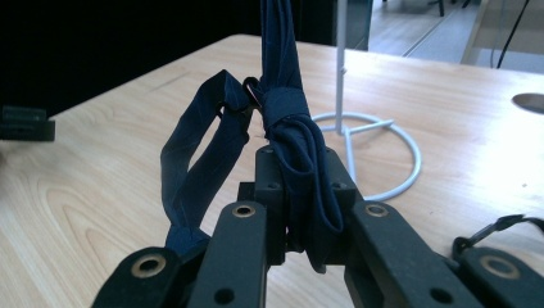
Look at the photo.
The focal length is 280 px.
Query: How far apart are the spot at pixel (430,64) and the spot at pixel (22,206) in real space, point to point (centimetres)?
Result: That's roughly 53.6 cm.
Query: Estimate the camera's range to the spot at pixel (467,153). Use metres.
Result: The camera is 0.260 m from the spot at pixel (467,153).
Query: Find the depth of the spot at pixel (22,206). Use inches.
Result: 10.7 in.
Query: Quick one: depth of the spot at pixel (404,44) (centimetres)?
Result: 218.5 cm.
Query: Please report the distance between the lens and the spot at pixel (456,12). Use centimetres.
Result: It's about 264.6 cm away.
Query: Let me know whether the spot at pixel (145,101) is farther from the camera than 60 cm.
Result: Nope.
